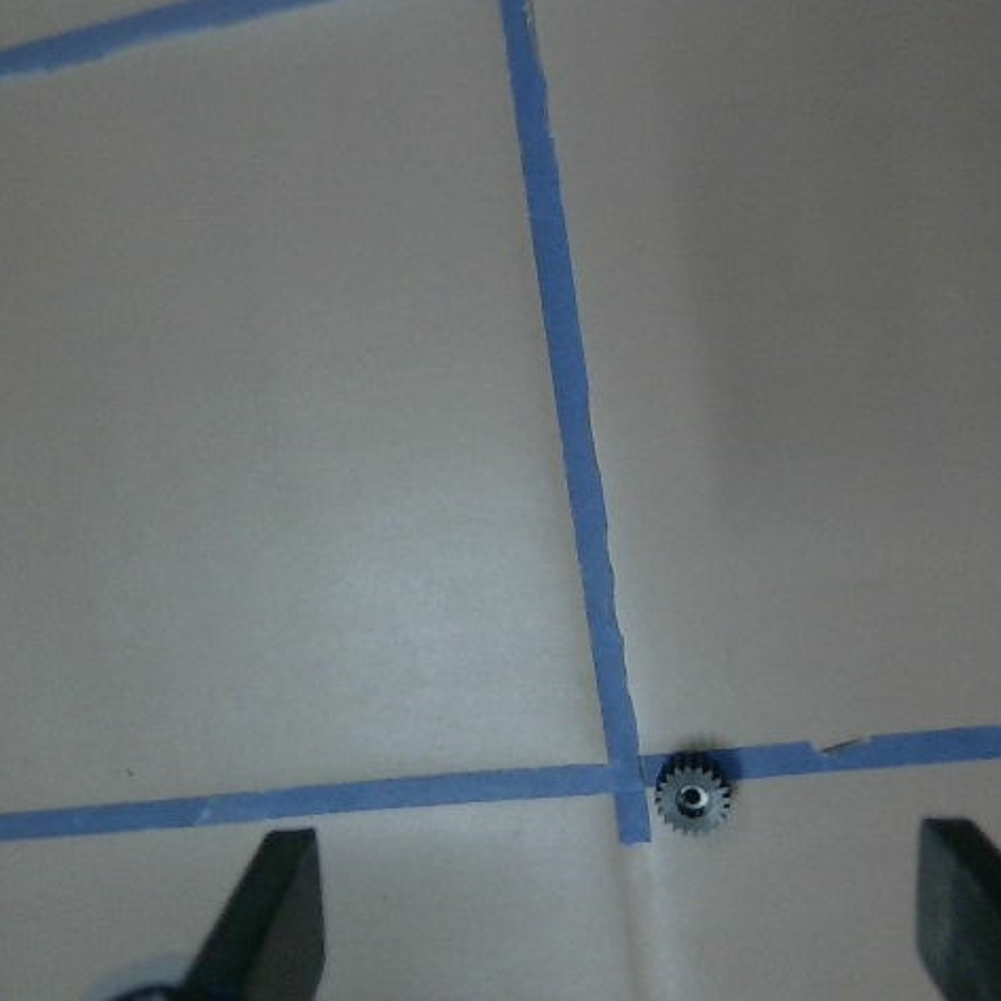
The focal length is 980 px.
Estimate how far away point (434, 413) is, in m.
0.290
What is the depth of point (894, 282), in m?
0.264
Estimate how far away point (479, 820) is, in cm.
30.6
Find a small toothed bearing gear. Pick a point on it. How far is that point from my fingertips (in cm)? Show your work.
Where the fingertips would meet: at (612, 847), depth ≈ 16.0 cm
Small toothed bearing gear: at (693, 794), depth ≈ 29.0 cm
Forward = object depth - fingertip depth = 29.0 - 16.0 = 13.0 cm
Right of the fingertips ≈ 3.3 cm
Down from the fingertips ≈ 3.1 cm
Straight-line distance = √(forward² + right² + down²) = √(13.0² + 3.3² + 3.1²) = 13.8 cm
